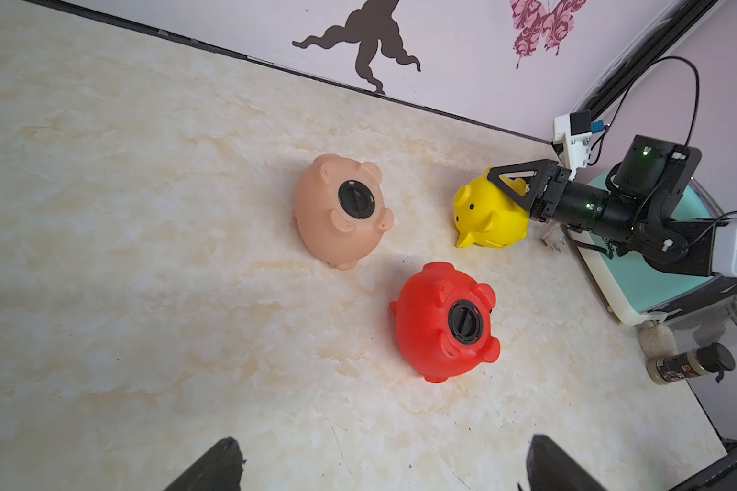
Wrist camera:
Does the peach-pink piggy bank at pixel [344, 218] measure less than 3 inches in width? No.
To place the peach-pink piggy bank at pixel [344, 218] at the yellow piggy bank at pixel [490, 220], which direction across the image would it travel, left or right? right
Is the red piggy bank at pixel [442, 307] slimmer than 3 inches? No.
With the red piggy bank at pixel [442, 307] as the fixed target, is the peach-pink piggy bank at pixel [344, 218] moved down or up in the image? down
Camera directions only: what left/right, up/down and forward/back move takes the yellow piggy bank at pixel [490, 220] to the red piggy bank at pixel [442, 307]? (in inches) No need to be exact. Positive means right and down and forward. (-4, 4, -5)
